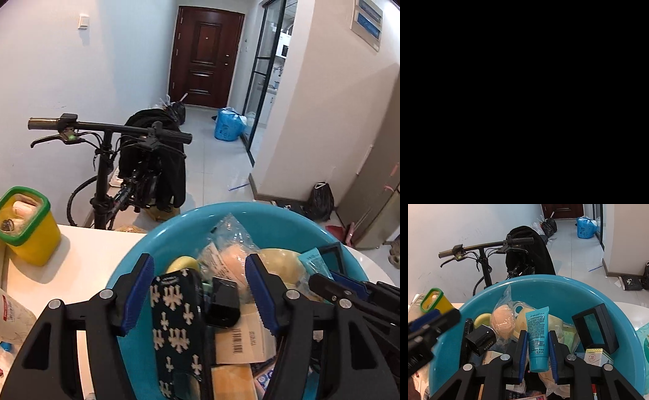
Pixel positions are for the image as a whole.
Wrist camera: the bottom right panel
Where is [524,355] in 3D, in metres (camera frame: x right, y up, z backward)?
(-0.003, -0.041, -0.088)

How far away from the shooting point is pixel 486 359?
15.3 centimetres

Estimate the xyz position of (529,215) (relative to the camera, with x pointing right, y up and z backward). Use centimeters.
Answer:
(-0.6, 175.8, -207.1)

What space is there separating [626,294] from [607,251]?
549 millimetres

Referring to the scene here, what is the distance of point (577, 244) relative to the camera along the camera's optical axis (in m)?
1.842

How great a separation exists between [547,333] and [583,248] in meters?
2.034

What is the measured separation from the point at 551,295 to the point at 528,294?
4.6cm

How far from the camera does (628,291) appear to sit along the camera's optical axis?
1025 millimetres

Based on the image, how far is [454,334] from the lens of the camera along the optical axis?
0.219 meters

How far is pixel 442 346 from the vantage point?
0.631ft

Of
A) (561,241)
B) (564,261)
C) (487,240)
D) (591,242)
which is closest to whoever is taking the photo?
(487,240)

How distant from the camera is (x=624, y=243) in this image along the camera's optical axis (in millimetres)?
854

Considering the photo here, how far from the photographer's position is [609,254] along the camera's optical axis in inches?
42.78

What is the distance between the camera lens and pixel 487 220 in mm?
1069

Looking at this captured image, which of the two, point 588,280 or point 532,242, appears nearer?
point 532,242

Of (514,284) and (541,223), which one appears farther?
(541,223)

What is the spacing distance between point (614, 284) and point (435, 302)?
1.524m
